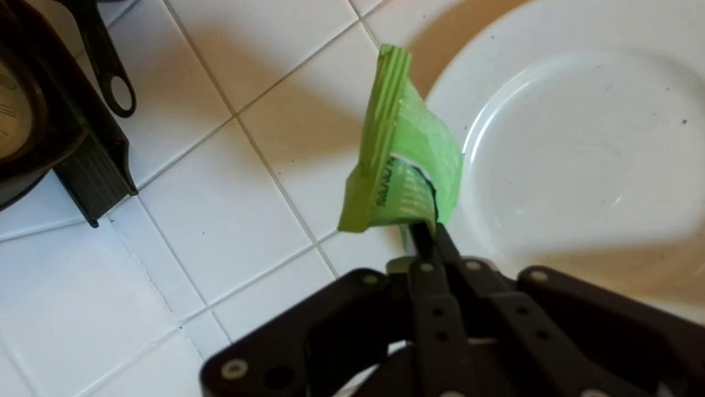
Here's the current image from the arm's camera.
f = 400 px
**What's the z-distance of the point at (131, 373) from the camera (inches)? Answer in a sentence.**
It's 11.9 in away.

**how far away is the point at (436, 222) from the camera in this shot
In inches, please. Tell me briefly.**
Depth: 6.2 in.

**What is the distance between the point at (436, 222) and the point at (87, 146), measured point to point (inches)? Answer in a sentence.**
They're about 10.8 in apart.

**Estimate the distance between the camera and the point at (87, 146). In inches, please. Tell me briefly.**
Around 11.8 in.

**What's the depth of the point at (340, 198) in this frame (inches)? Answer in a sentence.**
I'd estimate 11.4 in.

